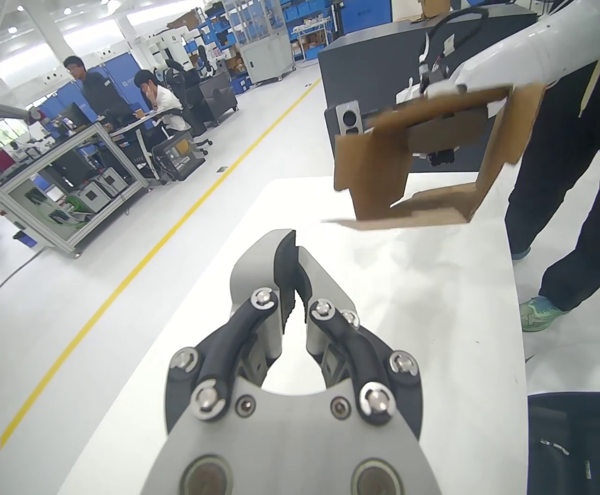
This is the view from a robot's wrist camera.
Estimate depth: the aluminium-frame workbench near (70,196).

219.2 centimeters

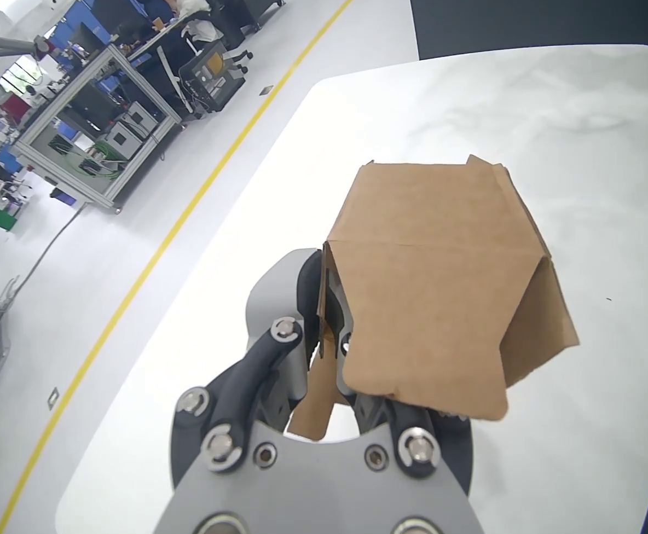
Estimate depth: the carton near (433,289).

8.3 centimeters

